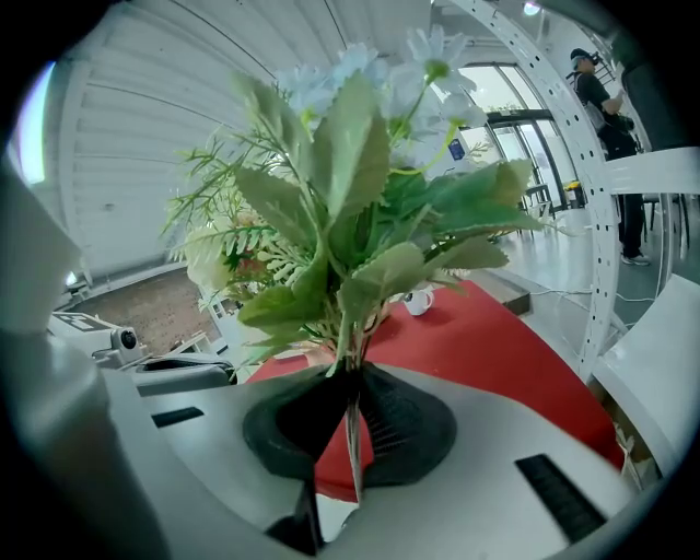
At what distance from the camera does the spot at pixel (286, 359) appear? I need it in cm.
~54.2 centimeters
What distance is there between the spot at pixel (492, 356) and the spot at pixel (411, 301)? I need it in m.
~0.269 meters
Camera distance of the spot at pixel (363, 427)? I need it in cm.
~20.9 centimeters
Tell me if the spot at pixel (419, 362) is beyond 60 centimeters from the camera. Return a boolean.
false
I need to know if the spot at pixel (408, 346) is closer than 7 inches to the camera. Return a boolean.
false
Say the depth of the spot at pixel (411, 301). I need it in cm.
~48.1 centimeters
